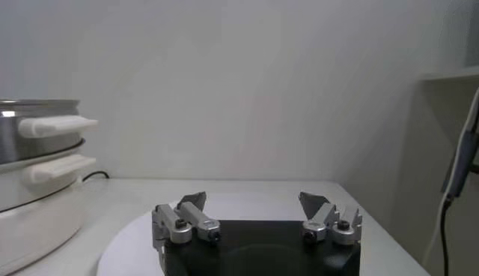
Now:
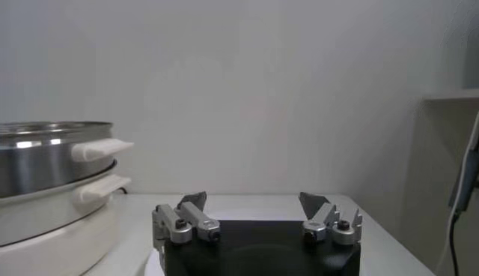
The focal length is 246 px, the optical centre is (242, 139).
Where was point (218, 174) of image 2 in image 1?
[203, 158]
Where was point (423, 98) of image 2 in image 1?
[421, 79]
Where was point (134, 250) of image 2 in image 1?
[103, 234]
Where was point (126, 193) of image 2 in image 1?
[108, 177]
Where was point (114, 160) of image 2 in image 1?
[81, 140]
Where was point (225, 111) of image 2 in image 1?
[209, 92]
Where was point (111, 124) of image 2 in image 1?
[76, 102]
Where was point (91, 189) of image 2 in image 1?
[44, 168]
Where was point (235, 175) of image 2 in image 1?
[220, 160]
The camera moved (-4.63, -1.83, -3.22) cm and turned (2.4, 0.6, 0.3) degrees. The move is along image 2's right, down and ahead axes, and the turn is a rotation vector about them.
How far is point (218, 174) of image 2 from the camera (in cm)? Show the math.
In image 1: (203, 158)
Lens distortion: small
Without the rotation = (203, 158) rotated by (-2.4, -0.6, -0.3) degrees = (200, 169)
Disparity in x = 200 - 218 = -18 px
Pixels from centre = 200 - 242 = -42 px
Depth = (focal length × move right - pixels from centre × move ahead) / disparity = (246 × (-4.63) - (-42) × (-3.22)) / (-18) = (-1138.98 - 135.24) / (-18) = -1274.22 / (-18) = 70.8 cm
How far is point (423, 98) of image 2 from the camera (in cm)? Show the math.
In image 1: (421, 79)
Lens distortion: small
Without the rotation = (421, 79) rotated by (-2.4, -0.6, -0.3) degrees = (415, 89)
Disparity in y = 89 - 98 = -9 px, too small to triangulate
Depth ≈ 65.5 cm
